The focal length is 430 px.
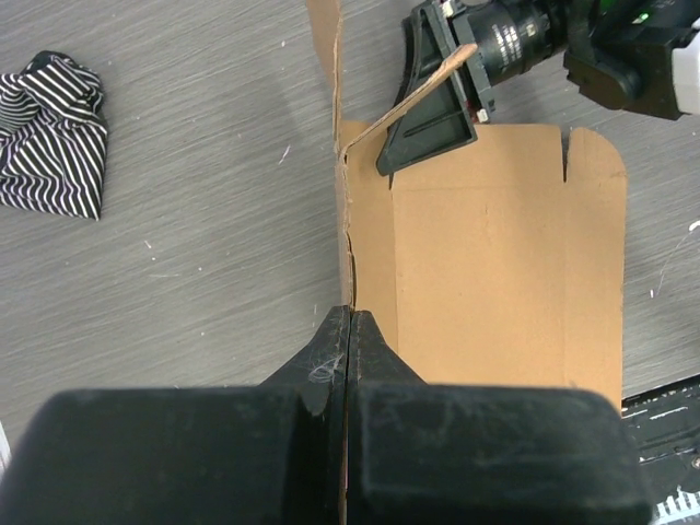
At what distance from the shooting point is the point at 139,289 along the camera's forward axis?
1.603 feet

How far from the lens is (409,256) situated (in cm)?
41.8

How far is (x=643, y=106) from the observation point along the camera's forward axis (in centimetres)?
28.8

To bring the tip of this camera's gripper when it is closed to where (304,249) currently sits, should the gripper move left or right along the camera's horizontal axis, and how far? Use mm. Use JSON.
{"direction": "left", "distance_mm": 48}

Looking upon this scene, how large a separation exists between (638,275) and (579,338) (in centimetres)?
9.2

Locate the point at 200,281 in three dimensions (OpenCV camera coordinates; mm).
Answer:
(-169, 20, 484)

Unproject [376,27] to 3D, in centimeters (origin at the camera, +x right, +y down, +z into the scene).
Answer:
(2.9, -25.9, 46.7)

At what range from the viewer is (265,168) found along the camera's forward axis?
477 mm

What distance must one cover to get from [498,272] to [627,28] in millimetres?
229

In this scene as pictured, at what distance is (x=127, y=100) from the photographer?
0.487m

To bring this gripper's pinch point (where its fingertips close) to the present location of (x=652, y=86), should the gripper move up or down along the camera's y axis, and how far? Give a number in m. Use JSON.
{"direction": "up", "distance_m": 0.130}

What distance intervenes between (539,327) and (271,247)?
0.980 ft

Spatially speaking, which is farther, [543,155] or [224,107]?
[224,107]

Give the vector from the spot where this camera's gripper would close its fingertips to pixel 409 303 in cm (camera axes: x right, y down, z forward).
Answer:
(6.0, 2.2, 27.3)

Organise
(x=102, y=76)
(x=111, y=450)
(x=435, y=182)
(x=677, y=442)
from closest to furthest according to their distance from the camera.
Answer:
(x=111, y=450) < (x=435, y=182) < (x=677, y=442) < (x=102, y=76)

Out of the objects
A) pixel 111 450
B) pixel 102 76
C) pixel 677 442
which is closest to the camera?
pixel 111 450

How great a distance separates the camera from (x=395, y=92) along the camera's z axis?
0.467 m

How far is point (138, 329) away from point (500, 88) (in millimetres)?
484

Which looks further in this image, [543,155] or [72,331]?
[72,331]

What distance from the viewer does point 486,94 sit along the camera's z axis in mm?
319

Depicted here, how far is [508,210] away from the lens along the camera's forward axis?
432mm

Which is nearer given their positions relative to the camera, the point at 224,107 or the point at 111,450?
the point at 111,450

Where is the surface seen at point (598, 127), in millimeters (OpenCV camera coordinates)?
(264, -145, 452)

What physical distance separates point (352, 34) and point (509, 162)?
0.724 feet

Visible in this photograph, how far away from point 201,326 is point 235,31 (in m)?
0.334

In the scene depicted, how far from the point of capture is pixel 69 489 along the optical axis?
0.100ft

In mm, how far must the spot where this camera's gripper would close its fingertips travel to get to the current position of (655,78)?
262
